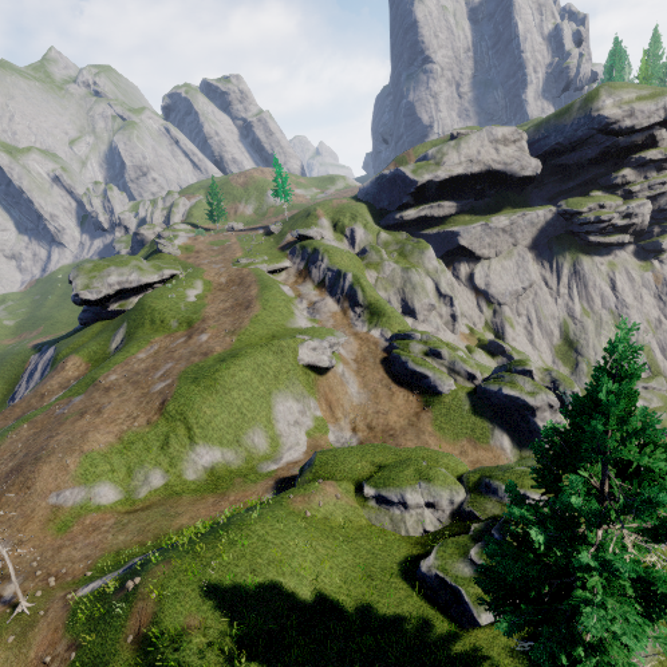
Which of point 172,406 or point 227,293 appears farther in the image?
point 227,293

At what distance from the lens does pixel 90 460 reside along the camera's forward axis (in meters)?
27.4

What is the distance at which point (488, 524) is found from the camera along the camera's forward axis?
20.1m

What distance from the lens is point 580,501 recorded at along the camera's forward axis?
910cm

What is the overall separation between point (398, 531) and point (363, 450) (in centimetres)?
507

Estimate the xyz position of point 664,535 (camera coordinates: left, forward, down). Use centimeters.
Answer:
(-731, 985, 447)

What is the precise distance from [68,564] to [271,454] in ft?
45.1

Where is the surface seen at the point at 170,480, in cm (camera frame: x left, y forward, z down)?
(1094, 2804, 982)

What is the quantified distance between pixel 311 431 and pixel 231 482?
789 cm

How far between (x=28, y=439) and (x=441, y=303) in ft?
156

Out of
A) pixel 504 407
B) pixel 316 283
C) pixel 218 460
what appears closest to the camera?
pixel 218 460

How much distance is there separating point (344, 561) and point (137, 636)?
8669mm

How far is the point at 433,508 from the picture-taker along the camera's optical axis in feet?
73.4

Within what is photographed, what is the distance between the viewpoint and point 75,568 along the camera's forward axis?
68.4ft

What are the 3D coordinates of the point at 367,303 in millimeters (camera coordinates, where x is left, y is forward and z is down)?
(-3648, 47636, -3303)

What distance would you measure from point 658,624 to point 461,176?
63757 mm

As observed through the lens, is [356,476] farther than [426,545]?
Yes

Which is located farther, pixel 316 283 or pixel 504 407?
pixel 316 283

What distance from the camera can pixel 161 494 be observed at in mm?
26991

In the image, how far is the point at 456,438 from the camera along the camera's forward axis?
34.7 metres

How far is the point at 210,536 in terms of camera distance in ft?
61.7

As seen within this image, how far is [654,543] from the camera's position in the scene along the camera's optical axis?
9912 mm

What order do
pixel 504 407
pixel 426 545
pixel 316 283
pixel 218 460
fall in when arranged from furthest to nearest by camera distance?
1. pixel 316 283
2. pixel 504 407
3. pixel 218 460
4. pixel 426 545
